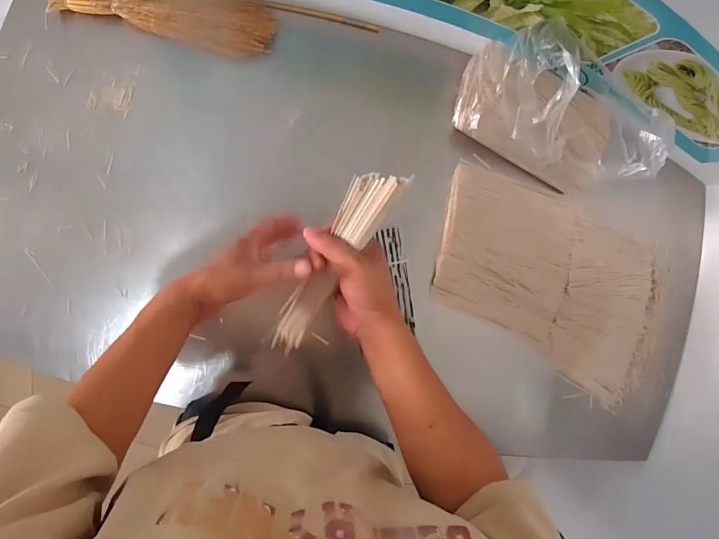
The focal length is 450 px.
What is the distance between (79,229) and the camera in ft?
1.988

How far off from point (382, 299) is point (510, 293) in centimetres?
36.3

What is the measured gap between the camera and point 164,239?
65.2cm

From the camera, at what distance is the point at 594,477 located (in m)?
1.002

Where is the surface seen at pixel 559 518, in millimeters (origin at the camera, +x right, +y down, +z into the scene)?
(642, 725, 1102)

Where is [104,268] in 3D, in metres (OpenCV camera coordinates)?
(-0.398, -0.009, 0.619)

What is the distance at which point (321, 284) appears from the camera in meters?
0.507

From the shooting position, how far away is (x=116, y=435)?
1.204 ft

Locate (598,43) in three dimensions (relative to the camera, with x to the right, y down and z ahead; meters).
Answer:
(0.372, -0.347, 0.541)

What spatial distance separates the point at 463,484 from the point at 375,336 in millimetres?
178

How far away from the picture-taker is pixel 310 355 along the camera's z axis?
82.4cm

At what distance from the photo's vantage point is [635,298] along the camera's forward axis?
815 mm

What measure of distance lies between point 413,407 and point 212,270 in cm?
24.2

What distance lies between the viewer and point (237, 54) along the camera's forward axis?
62.0 centimetres

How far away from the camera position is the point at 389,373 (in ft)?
1.451

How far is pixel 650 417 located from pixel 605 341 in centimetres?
30.2

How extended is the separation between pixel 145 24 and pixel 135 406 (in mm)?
594
